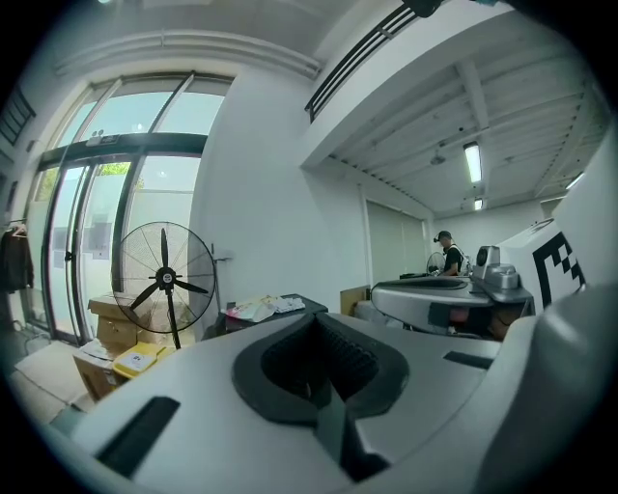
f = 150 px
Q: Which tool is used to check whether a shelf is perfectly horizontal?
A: a spirit level
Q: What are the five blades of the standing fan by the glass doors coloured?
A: The fan has three blades, not five, and they are black.
Q: From where this photo was taken, how far away is point x=344, y=232? A rough figure will do. Answer in a sentence.
A: From the look of it, point x=344, y=232 is 7 feet from the camera.
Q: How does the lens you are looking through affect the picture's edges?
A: fisheye distortion with dark corners
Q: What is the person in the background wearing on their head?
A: a dark cap
